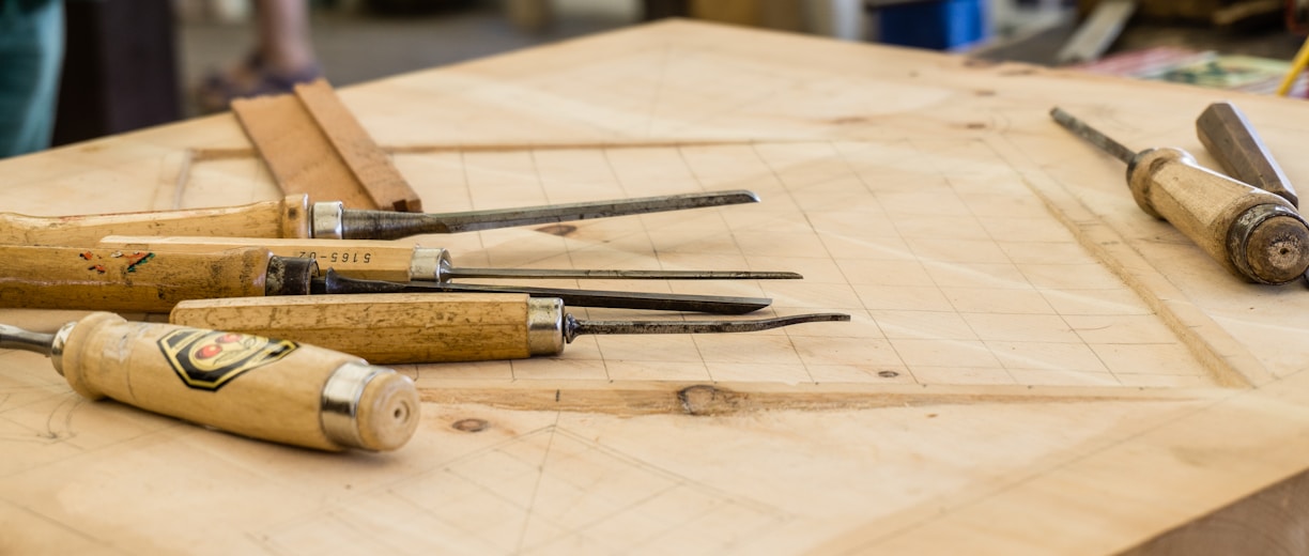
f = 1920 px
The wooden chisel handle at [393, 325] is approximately 21 mm in width.
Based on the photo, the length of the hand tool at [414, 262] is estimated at 238 mm.
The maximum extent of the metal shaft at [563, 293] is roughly 150 mm.
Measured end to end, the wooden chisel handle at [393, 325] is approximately 124 mm.
